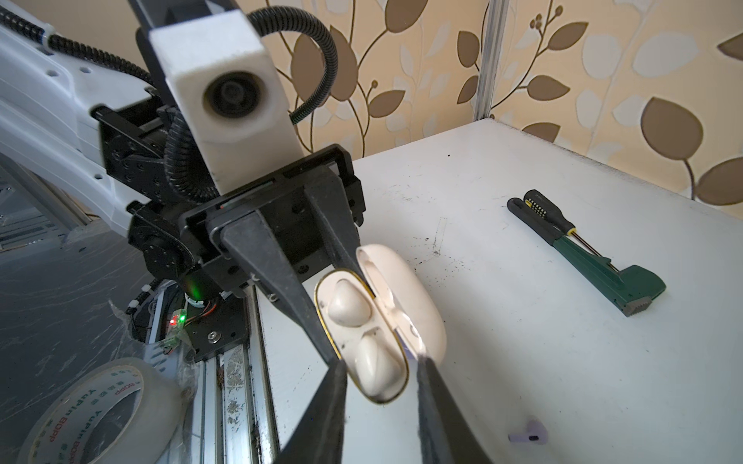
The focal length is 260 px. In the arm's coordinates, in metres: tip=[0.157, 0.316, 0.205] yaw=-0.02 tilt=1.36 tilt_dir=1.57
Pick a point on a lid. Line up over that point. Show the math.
Lid: at (409, 289)
Going straight down, the gripper lands at: (379, 375)
Gap right in the picture ≈ 0.013 m
Gap up in the picture ≈ 0.027 m
Picture right, in the arm's axes = (cos(yaw), sin(yaw)) = (cos(-0.02), sin(-0.02)) = (1.000, -0.020)
Picture up, in the arm's axes = (-sin(yaw), cos(yaw)) = (0.020, 1.000)
Move = gap right · picture right + gap up · picture up = 0.013 · (1.000, -0.020) + 0.027 · (0.020, 1.000) = (0.014, 0.027) m
Goal = tip + move = (0.157, 0.316) + (0.014, 0.027) = (0.171, 0.343) m
Distance to move = √(0.014² + 0.027²) = 0.030 m
Lined up already (within 0.02 m)? 0.030 ≥ 0.02, so no
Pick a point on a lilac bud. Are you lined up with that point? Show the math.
Lilac bud: at (528, 435)
Going straight down, the gripper lands at: (379, 375)
Gap right in the picture ≈ 0.117 m
Gap up in the picture ≈ 0.030 m (as if seen from straight overhead; perspective puts the point's pixel below the landing spot)
Picture right, in the arm's axes = (cos(yaw), sin(yaw)) = (cos(-0.02), sin(-0.02)) = (1.000, -0.020)
Picture up, in the arm's axes = (-sin(yaw), cos(yaw)) = (0.020, 1.000)
Move = gap right · picture right + gap up · picture up = 0.117 · (1.000, -0.020) + 0.030 · (0.020, 1.000) = (0.118, 0.028) m
Goal = tip + move = (0.157, 0.316) + (0.118, 0.028) = (0.275, 0.344) m
Distance to move = √(0.118² + 0.028²) = 0.121 m
Lined up (within 0.02 m)? 0.121 ≥ 0.02, so no
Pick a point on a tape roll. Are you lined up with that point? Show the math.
Tape roll: at (92, 414)
Going straight down, the gripper lands at: (379, 375)
Gap right in the picture ≈ -0.304 m
Gap up in the picture ≈ 0.048 m (as if seen from straight overhead; perspective puts the point's pixel below the landing spot)
Picture right, in the arm's axes = (cos(yaw), sin(yaw)) = (cos(-0.02), sin(-0.02)) = (1.000, -0.020)
Picture up, in the arm's axes = (-sin(yaw), cos(yaw)) = (0.020, 1.000)
Move = gap right · picture right + gap up · picture up = -0.304 · (1.000, -0.020) + 0.048 · (0.020, 1.000) = (-0.303, 0.054) m
Goal = tip + move = (0.157, 0.316) + (-0.303, 0.054) = (-0.146, 0.370) m
Distance to move = √((-0.303)² + 0.054²) = 0.308 m
Lined up (within 0.02 m)? 0.308 ≥ 0.02, so no
